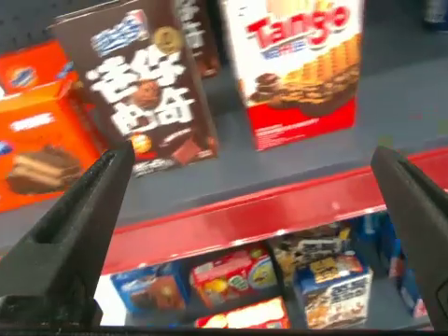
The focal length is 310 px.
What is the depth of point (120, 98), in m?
0.248
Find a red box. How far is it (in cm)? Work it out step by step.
Location: (238, 274)
Endpoints: (195, 288), (270, 262)
Span in the image = √((270 − 195)² + (288 − 262)²) = 79 px
Physical span ≈ 15.3 cm
Distance = focal length × physical span / span in the image = 310 × 15.3 / 79 = 60.0 cm
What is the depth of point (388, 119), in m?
0.292
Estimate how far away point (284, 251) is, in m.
0.541
